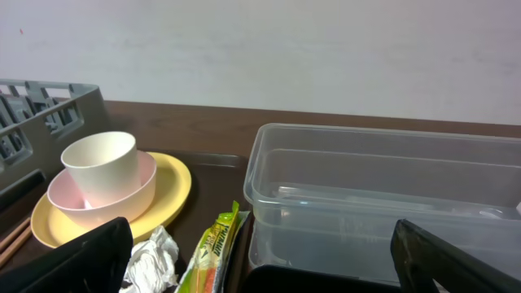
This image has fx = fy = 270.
Q: Tell me the sideways offset of the cup at (115,163) relative to the end effector. Round it.
A: Left 15cm.
Q: How far into the scene is the cup at (115,163), counting from the camera? Round it.
A: 27cm.
Q: Horizontal alignment with the pink bowl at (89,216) requires moving which way, left or right?
A: Left.
Q: If the gripper moves 10cm in the direction it points, is it still short of the grey dish rack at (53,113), or not? (yes/no)
A: Yes.
Q: Find the left/right offset of the plate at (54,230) relative to the tips of the gripper. Round it.
A: Left 23cm.
Q: If the gripper moves 40cm in the direction it points, is it still short of the pink bowl, or not? (yes/no)
A: No.
Q: How far must the jaws travel forward to reach the level of the plate? Round it.
A: 16cm.
Q: Is the grey dish rack leftward or rightward of the gripper?
A: Left.
